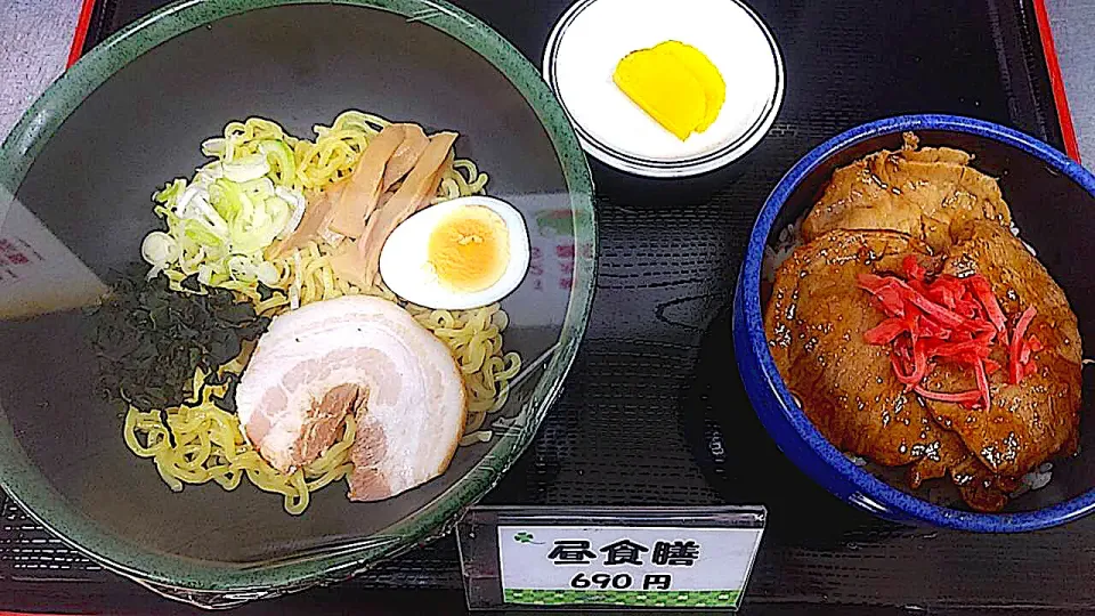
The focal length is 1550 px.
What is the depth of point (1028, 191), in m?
0.560
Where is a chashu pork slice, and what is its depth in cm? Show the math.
Position in the image: (355, 382)
Endpoints: (250, 364), (462, 423)
Span in pixels = √((462 − 250)² + (423 − 364)²) = 220 px
Actual span ≈ 7.8 cm
Depth = focal length × actual span ÷ span in pixels = 1550 × 7.8 ÷ 220 = 55.0 cm
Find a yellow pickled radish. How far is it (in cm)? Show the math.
Position in the image: (663, 89)
Endpoints: (625, 56), (700, 123)
Span in pixels = √((700 − 625)² + (123 − 56)²) = 101 px
Actual span ≈ 4.1 cm
Depth = focal length × actual span ÷ span in pixels = 1550 × 4.1 ÷ 101 = 62.9 cm
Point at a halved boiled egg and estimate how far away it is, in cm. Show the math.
Position in the image: (457, 254)
Endpoints: (380, 272), (527, 237)
Span in pixels = √((527 − 380)² + (272 − 237)²) = 151 px
Actual span ≈ 5.5 cm
Depth = focal length × actual span ÷ span in pixels = 1550 × 5.5 ÷ 151 = 56.5 cm
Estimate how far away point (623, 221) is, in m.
0.611
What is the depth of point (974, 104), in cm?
63.7
